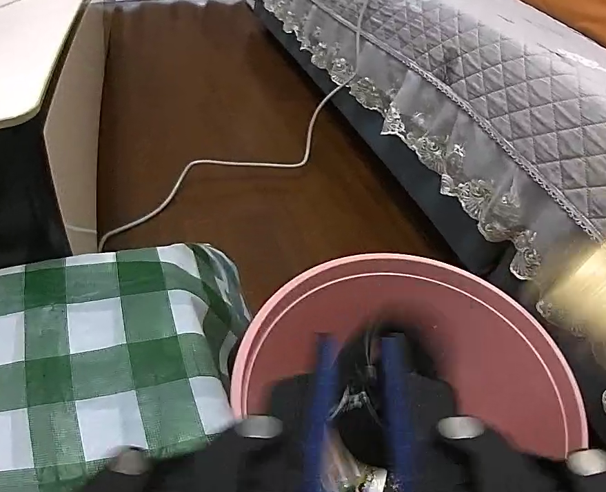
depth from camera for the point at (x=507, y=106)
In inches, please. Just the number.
19.9
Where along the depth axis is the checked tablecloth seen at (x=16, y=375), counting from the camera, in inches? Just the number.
6.9
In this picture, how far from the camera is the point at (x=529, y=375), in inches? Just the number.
11.8
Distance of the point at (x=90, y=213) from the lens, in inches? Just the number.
15.9
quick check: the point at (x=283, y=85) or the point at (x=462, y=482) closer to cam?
point at (x=462, y=482)
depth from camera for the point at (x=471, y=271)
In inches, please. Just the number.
25.7
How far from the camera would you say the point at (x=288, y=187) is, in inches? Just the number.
32.1
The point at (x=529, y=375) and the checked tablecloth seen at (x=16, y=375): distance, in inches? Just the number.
14.1
